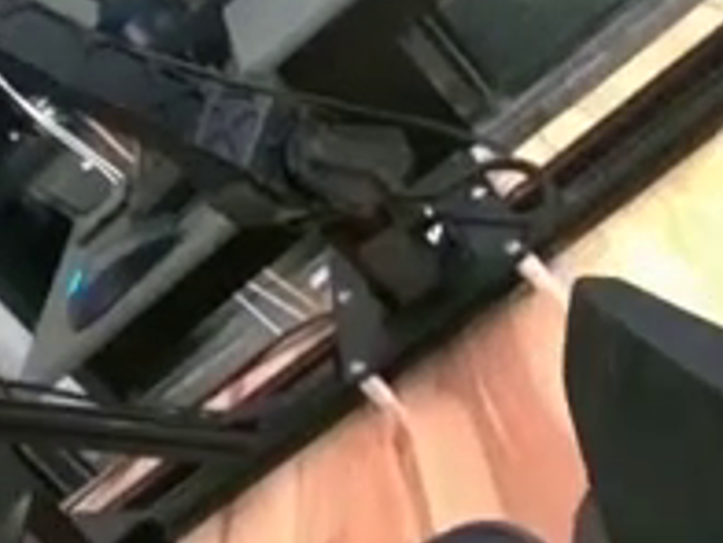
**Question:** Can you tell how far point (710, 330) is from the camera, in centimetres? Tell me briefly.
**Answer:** About 9.8 centimeters.

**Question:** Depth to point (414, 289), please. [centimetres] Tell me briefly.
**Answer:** About 69.4 centimeters.

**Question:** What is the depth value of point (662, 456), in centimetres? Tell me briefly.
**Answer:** 9.5 centimeters, roughly.

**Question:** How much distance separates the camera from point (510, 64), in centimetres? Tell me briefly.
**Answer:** About 361.5 centimeters.

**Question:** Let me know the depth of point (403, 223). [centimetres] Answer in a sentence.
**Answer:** I'd estimate 67.7 centimeters.

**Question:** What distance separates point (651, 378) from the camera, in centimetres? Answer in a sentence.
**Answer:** That's 9.5 centimeters.

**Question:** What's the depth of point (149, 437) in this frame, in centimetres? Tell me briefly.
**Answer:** Roughly 72.2 centimeters from the viewpoint.

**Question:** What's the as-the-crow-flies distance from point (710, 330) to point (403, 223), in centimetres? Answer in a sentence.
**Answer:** I get 58.0 centimeters.

